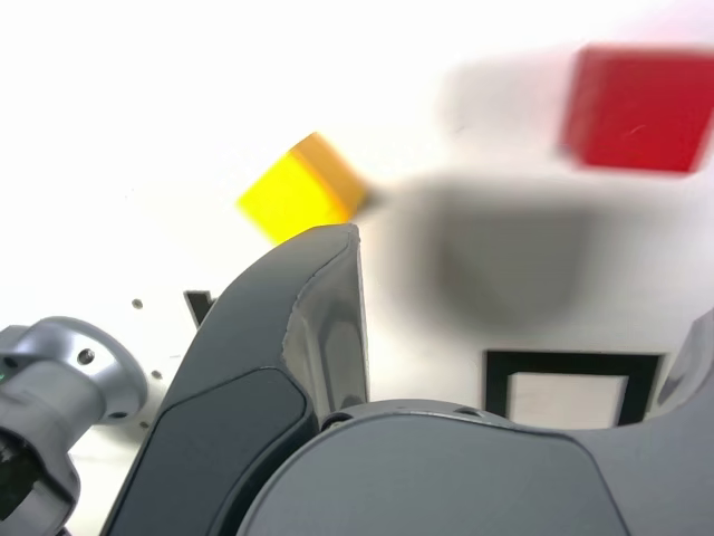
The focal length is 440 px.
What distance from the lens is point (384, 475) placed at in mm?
54

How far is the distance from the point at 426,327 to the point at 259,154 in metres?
0.138

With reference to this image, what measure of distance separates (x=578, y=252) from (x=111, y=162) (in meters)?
0.263

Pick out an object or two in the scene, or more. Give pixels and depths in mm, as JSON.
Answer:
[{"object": "red cube", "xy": [639, 106], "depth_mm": 148}, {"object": "blurred yellow cube", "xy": [299, 192], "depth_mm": 191}]

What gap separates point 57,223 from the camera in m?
0.283

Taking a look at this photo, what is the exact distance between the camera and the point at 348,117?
0.211 m

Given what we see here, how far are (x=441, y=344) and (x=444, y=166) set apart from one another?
0.361 feet

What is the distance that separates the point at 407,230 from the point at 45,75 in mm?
213

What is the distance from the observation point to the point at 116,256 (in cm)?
28.6

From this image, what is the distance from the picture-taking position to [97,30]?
216 millimetres

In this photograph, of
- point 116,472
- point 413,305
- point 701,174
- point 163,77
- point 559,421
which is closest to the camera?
point 701,174

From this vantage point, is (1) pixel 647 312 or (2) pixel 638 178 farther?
(1) pixel 647 312

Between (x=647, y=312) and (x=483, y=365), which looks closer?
(x=647, y=312)

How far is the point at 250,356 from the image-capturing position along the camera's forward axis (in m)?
0.077

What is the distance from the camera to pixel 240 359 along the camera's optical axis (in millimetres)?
77

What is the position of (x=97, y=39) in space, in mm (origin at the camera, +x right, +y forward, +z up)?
(-129, 218, 116)

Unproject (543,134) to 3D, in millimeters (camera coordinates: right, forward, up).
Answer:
(86, 197, 61)

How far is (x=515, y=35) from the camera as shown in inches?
7.08
